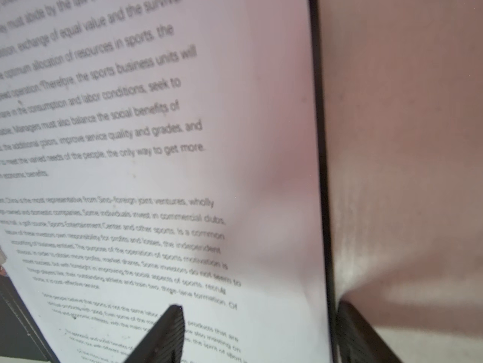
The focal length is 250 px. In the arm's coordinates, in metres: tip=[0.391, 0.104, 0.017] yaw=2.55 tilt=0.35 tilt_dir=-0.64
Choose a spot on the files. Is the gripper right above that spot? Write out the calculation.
Files: at (143, 144)
Spot straight below the gripper: (262, 299)
Offset right in the image ~ -0.042 m
Offset up in the image ~ 0.057 m
Image right, in the arm's axes = (cos(yaw), sin(yaw)) = (cos(2.55), sin(2.55)) = (-0.830, 0.558)
Image up, in the arm's axes = (-sin(yaw), cos(yaw)) = (-0.558, -0.830)
Move = offset right * image right + offset up * image up = -0.042 * (-0.830, 0.558) + 0.057 * (-0.558, -0.830) = (0.003, -0.071) m
New position = tip + move = (0.391, 0.104) + (0.003, -0.071) = (0.394, 0.033) m
Length of the move = sqrt(0.003**2 + (-0.071)**2) = 0.071 m
Lined up (within 0.02 m)? 0.071 >= 0.02, so no
